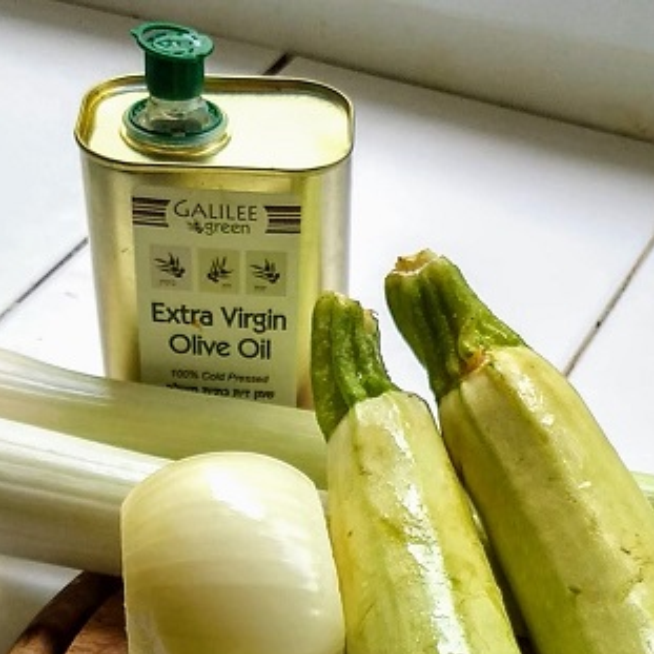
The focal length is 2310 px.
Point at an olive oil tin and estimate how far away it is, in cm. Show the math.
Pixel: (215, 221)
Edge pixels: (194, 32), (228, 394)
Size in the image = sqrt((228 - 194)^2 + (394 - 32)^2) = 364 px
Real size: about 11.2 cm
Distance from the camera = focal length * real size / size in the image = 2310 * 11.2 / 364 = 71.1 cm
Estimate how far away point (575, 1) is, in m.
0.932
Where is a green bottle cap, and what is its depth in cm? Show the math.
Pixel: (173, 59)
Edge pixels: (156, 22), (190, 99)
Size in the image = sqrt((190 - 156)^2 + (99 - 22)^2) = 84 px
Real size: about 2.5 cm
Distance from the camera = focal length * real size / size in the image = 2310 * 2.5 / 84 = 68.8 cm
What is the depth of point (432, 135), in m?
0.971
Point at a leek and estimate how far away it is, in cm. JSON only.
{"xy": [89, 495], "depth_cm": 70.3}
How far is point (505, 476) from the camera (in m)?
0.668
